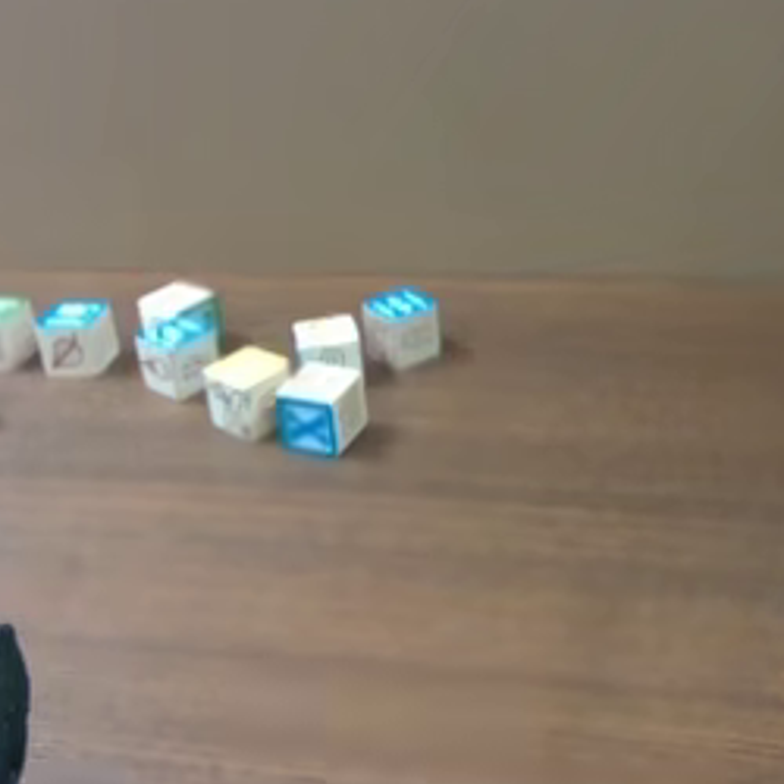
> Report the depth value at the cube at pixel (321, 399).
Maybe 457 mm.
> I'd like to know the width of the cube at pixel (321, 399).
It measures about 38 mm.
